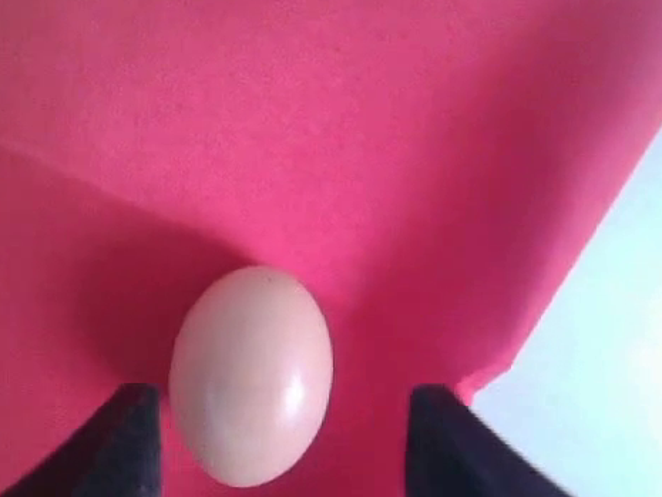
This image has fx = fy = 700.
**The spot at (214, 117) and the spot at (153, 467): which of them is farther from the lens? Answer in JSON.**
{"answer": "spot at (214, 117)"}

**Say the depth of the spot at (191, 433). In millimeters, please. Answer in JSON.**
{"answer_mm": 172}

**So how far away from us is the spot at (80, 56) in this picture (millimeters)? Answer in JSON.**
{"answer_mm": 173}

**what is distance of the spot at (241, 294) to the camera
In millimeters, please. Answer in JSON.**
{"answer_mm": 174}

**i need the depth for the spot at (369, 420)
In millimeters, please. Answer in JSON.**
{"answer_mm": 215}

**what depth is the spot at (454, 104) at
In millimeters, please. Answer in JSON.**
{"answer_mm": 192}

